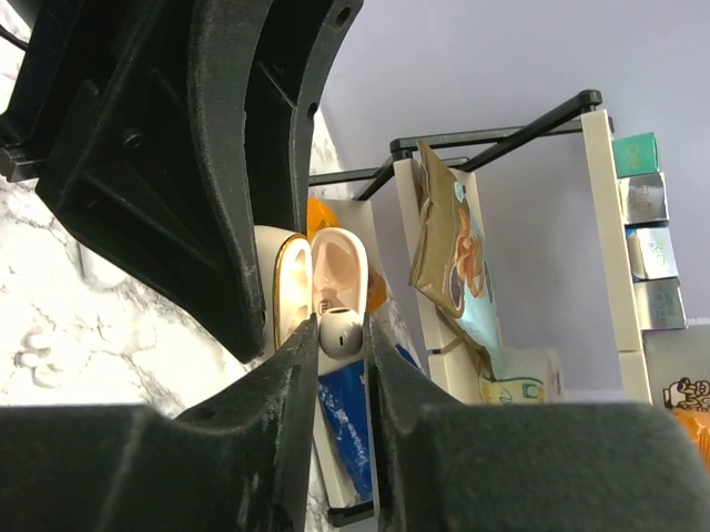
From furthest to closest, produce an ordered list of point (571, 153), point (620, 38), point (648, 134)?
point (571, 153)
point (620, 38)
point (648, 134)

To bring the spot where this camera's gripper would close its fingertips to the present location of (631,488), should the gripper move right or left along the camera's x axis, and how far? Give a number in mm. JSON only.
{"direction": "right", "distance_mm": 25}

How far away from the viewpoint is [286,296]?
15.3cm

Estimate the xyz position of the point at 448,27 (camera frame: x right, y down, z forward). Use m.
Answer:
(0.135, -0.358, 0.641)

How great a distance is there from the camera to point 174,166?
5.08 inches

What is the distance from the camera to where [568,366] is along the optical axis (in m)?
0.80

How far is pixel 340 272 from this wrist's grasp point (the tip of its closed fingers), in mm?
24

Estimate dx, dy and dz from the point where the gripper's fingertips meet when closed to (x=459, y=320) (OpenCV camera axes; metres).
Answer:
(0.116, 0.037, 0.321)

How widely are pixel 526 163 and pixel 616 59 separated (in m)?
0.18

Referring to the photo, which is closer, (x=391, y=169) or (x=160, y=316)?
(x=160, y=316)

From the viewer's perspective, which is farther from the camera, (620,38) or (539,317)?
(539,317)

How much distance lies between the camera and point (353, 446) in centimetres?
61.1

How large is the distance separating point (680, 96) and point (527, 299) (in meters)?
0.37

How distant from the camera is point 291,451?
0.09 m

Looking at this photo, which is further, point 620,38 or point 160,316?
point 620,38

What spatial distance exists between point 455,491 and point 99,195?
0.14 m

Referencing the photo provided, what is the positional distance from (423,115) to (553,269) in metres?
0.34

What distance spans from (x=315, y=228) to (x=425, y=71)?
1.035 ft

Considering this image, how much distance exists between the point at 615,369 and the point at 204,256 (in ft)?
2.69

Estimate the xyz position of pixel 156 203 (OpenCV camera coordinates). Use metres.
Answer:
(-0.063, -0.020, 0.136)

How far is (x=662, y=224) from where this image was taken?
0.42 m

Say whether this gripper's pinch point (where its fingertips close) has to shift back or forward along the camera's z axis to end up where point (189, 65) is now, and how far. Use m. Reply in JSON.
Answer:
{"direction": "back", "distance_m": 0.051}

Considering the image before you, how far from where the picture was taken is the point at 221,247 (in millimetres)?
136

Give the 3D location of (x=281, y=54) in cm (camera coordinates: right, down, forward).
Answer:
(-2.5, -6.8, 13.8)

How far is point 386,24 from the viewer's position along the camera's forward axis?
2.225ft

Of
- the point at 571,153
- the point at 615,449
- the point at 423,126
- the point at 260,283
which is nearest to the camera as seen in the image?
the point at 615,449

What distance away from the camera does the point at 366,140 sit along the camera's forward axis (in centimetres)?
78.5
